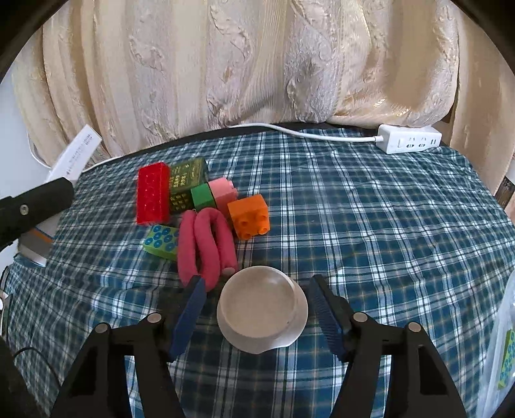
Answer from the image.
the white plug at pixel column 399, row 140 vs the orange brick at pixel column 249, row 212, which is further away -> The white plug, by depth.
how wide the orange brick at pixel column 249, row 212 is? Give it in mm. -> Approximately 31 mm.
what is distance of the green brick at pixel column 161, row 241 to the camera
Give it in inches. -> 6.9 in.
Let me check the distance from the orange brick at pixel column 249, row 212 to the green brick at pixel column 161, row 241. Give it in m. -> approx 0.091 m
